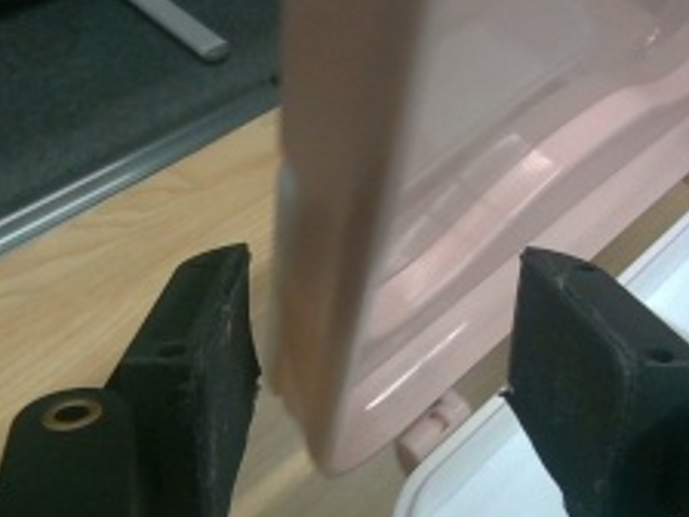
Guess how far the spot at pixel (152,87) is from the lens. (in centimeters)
148.1 centimeters
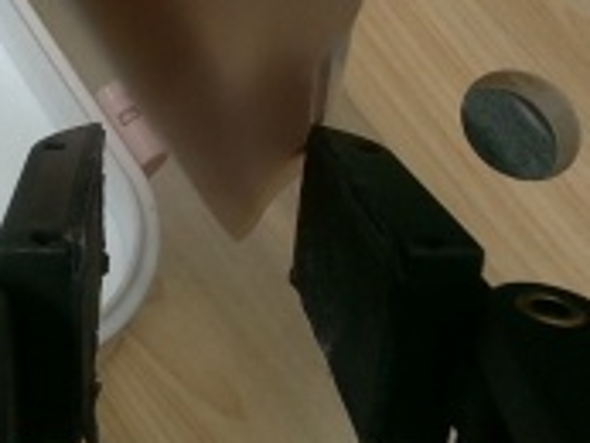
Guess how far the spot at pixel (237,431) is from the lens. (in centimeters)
26.9 centimeters
